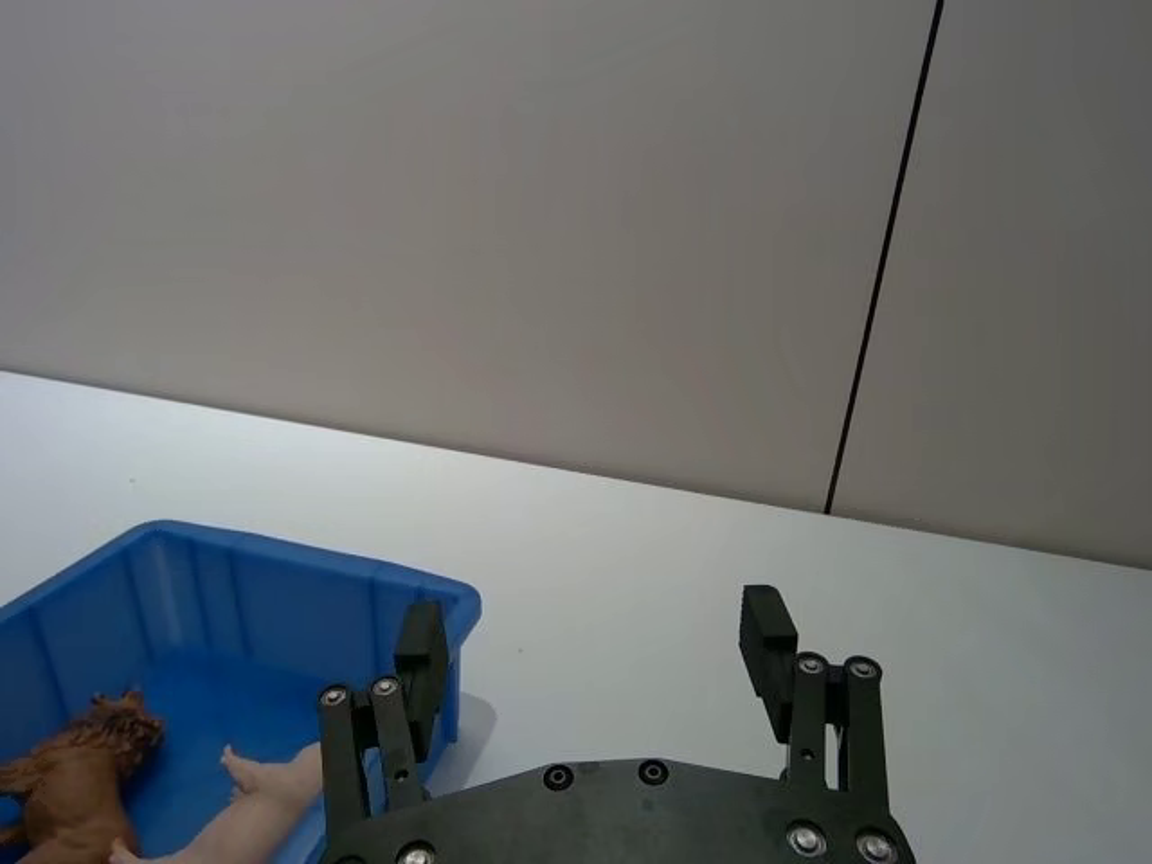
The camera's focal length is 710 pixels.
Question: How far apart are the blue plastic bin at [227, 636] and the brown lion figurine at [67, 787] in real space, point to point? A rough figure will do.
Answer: 0.10m

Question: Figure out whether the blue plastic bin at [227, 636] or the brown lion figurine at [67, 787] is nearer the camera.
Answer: the brown lion figurine

